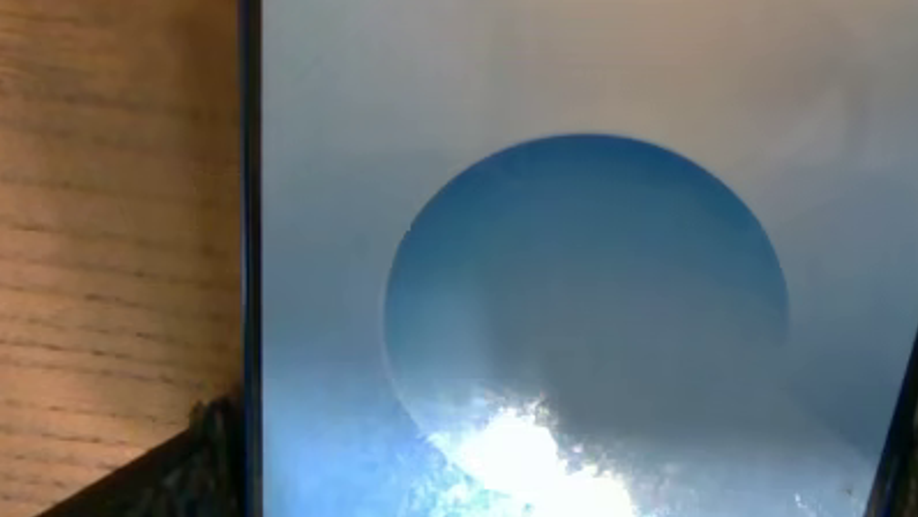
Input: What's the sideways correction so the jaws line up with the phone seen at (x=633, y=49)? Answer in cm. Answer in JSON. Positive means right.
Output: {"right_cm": 0.8}
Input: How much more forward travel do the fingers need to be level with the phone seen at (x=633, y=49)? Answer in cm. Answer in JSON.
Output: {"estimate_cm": 0.5}
